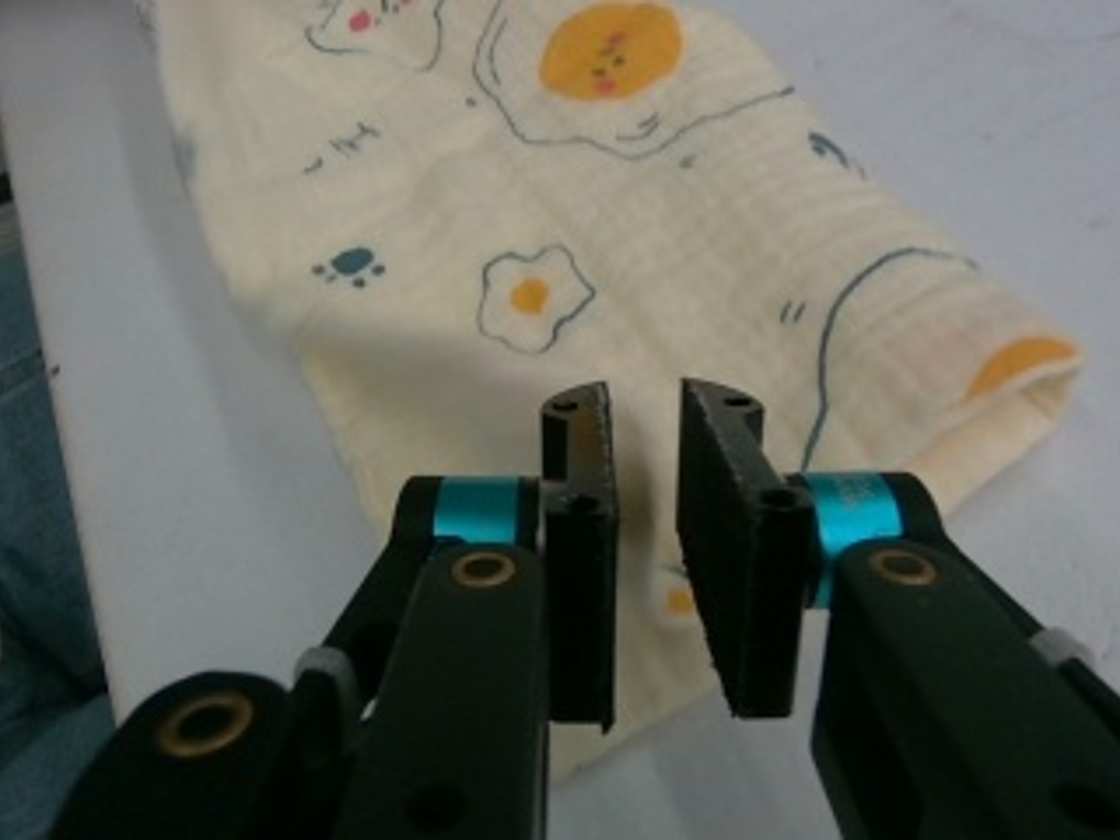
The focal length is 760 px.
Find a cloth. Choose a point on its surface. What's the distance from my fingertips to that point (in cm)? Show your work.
Where the fingertips would meet: at (626, 463), depth ≈ 11.2 cm
Cloth: at (533, 201), depth ≈ 19.9 cm
Ahead = object depth - fingertip depth = 19.9 - 11.2 = 8.7 cm
Right of the fingertips ≈ -1.7 cm
Down from the fingertips ≈ -6.4 cm
Total distance = √(ahead² + right² + down²) = √(8.7² + (-1.7)² + (-6.4)²) = 10.9 cm
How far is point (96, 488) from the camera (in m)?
0.177
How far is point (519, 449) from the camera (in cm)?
16.0
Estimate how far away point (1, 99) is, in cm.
27.0
